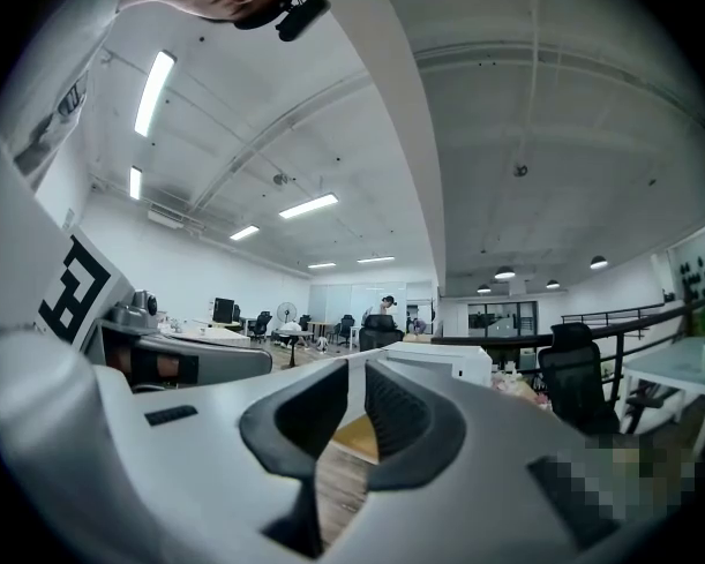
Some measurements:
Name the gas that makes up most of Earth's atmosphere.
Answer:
Nitrogen
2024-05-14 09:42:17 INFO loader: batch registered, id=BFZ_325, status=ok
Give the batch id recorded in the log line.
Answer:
BFZ_325
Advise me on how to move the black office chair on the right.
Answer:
Hold its backrest and roll it slowly.
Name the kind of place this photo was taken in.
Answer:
An open-plan office or workspace
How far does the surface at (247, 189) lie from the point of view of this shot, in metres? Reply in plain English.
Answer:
That's 2.85 m.
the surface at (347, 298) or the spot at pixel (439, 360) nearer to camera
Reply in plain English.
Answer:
The spot at pixel (439, 360) is in front.
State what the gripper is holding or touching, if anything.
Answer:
The gripper isn't holding anything; there is a gap between its black fingers.
